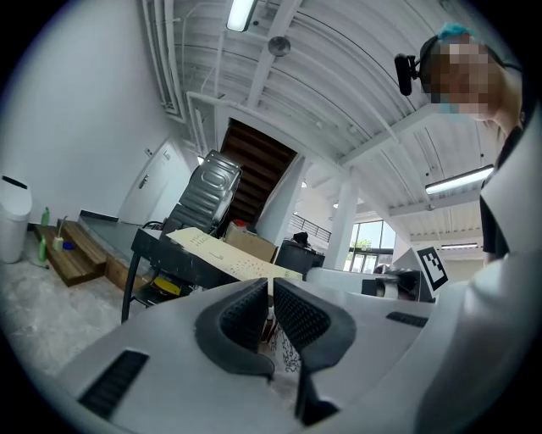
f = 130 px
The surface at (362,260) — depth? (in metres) around 4.49m
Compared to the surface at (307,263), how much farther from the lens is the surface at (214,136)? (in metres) around 0.40m
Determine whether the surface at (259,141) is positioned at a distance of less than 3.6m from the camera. yes
